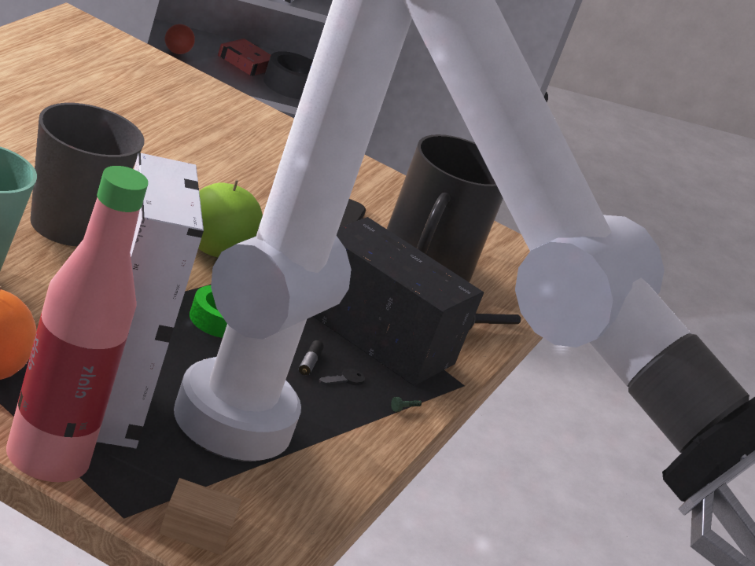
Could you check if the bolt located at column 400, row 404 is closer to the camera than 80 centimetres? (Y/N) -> N
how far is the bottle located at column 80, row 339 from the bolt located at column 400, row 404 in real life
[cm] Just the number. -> 35
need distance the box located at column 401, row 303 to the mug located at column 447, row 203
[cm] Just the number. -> 15
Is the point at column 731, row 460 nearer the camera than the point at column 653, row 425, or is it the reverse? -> point at column 731, row 460
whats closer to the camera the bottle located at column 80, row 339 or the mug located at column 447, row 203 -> bottle
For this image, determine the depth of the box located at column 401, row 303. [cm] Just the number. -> 149
